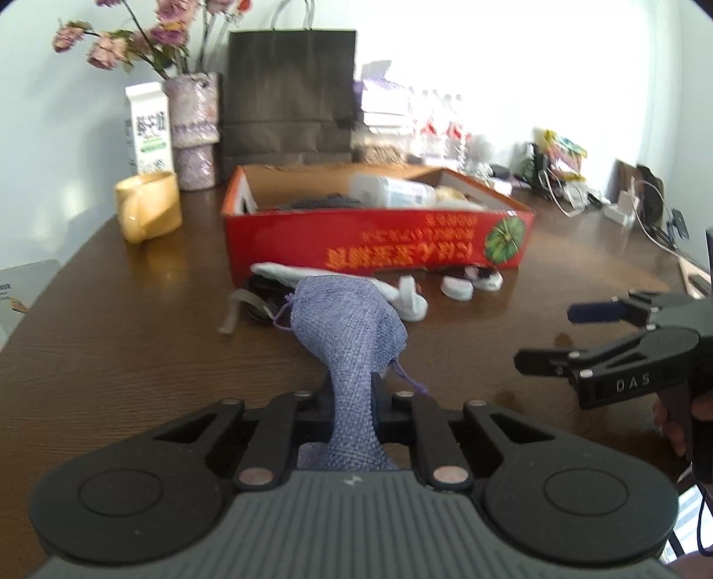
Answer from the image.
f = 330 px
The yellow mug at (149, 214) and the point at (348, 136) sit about 41.0 cm from each other.
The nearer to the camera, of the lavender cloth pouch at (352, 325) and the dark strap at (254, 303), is the lavender cloth pouch.
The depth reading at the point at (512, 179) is 81.7 cm.
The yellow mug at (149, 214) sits 36.9 cm from the camera.
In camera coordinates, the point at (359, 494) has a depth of 5.4 cm.
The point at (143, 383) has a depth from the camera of 19.1 cm.
